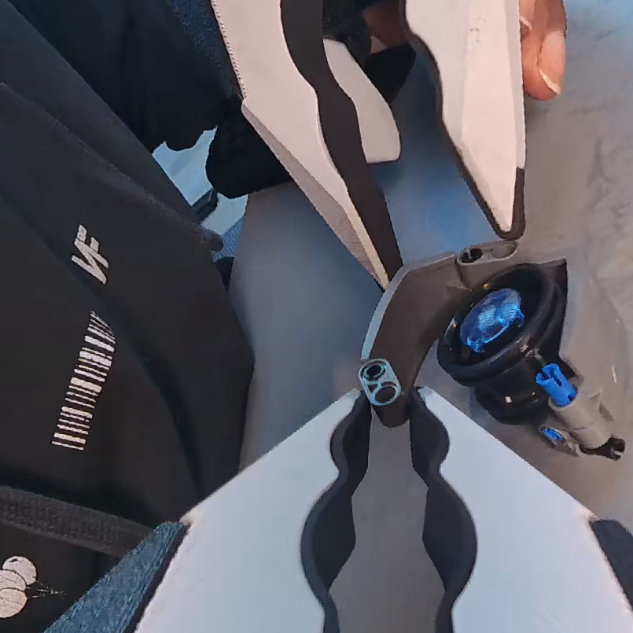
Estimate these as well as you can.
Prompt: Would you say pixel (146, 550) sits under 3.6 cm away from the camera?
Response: no

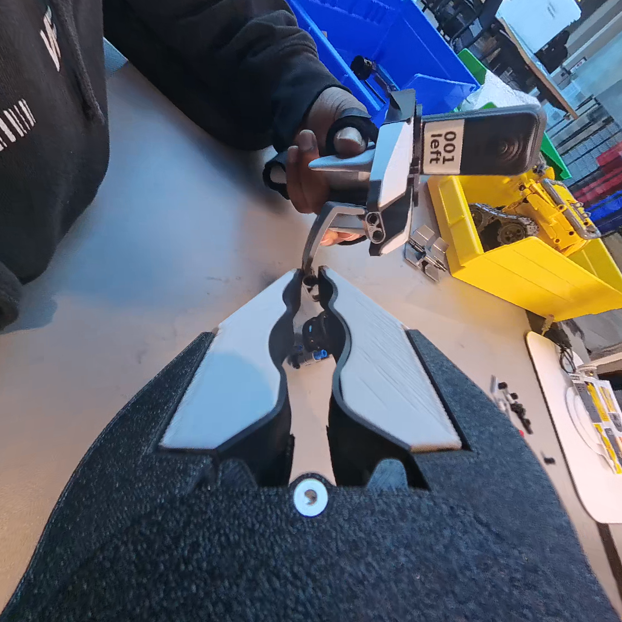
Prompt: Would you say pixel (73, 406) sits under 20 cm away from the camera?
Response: yes

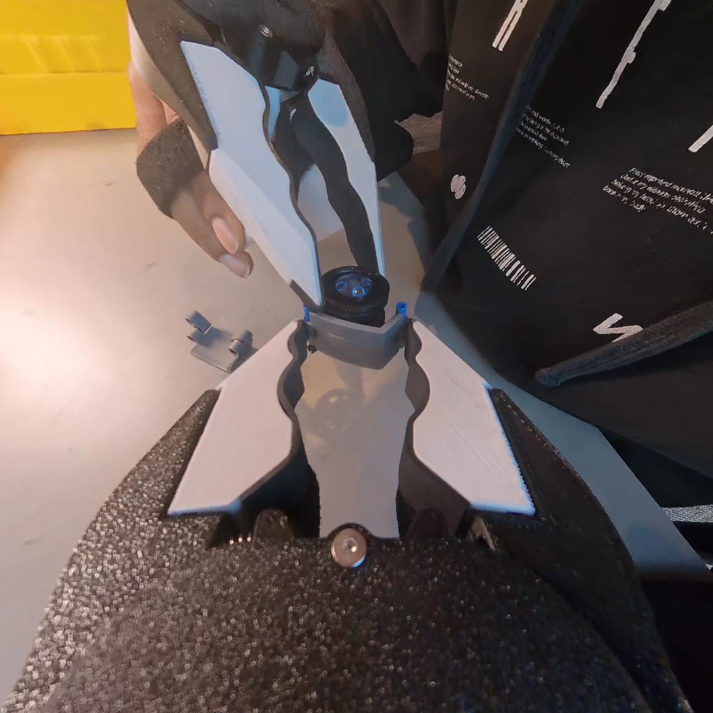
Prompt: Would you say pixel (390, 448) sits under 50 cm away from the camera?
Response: yes

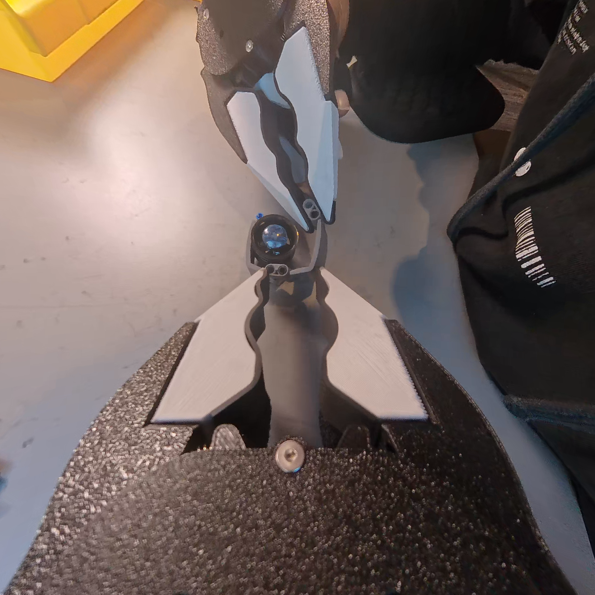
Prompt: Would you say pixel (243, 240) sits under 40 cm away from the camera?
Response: yes

